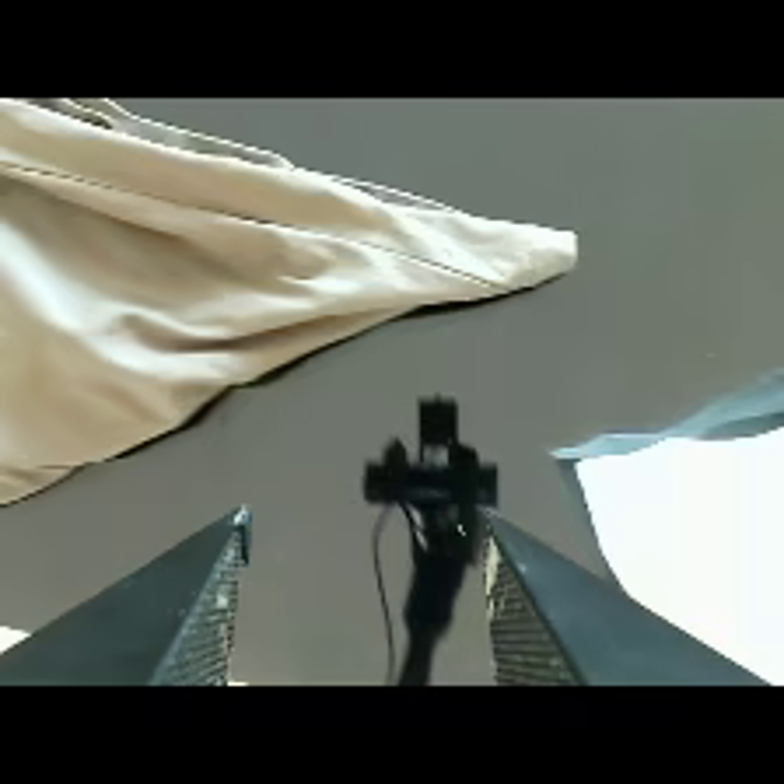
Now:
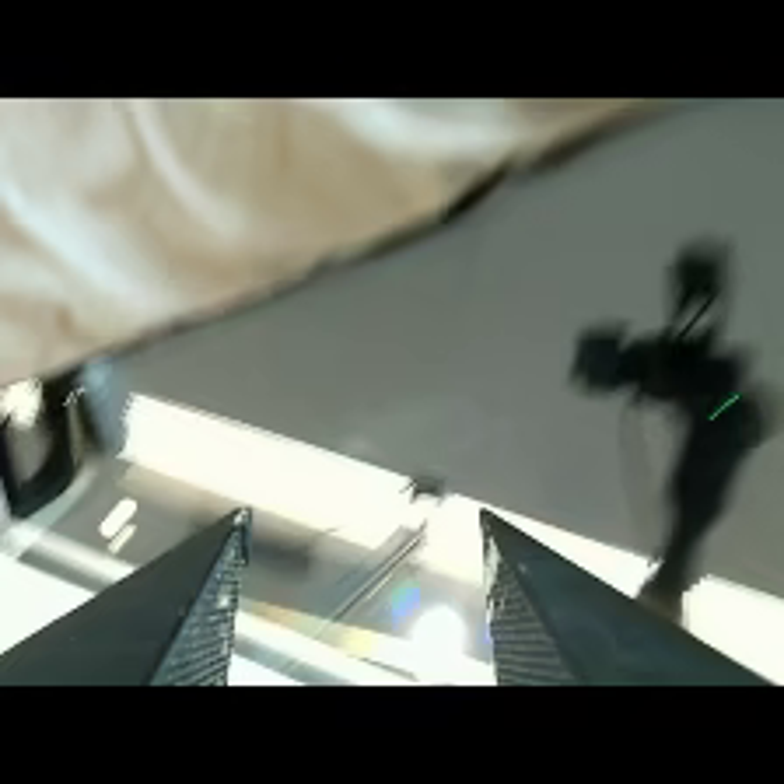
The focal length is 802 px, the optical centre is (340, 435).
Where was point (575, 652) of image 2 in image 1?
on the gripper
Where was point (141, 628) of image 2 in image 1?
on the gripper
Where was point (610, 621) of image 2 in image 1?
on the gripper
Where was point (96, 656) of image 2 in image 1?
on the gripper
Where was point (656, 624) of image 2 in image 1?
on the gripper
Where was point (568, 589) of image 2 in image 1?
on the gripper
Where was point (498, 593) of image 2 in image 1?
on the gripper
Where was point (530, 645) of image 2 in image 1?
on the gripper
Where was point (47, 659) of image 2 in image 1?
on the gripper
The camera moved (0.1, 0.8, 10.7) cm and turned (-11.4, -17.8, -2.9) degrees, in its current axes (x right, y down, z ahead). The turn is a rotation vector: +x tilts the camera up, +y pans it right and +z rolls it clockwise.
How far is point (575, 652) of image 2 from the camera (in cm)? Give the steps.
Same point in image 1: it moves with the camera, so can't triangulate
Estimated depth: about 11.7 cm
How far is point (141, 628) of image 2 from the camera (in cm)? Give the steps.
Same point in image 1: it moves with the camera, so can't triangulate
Estimated depth: about 11.3 cm
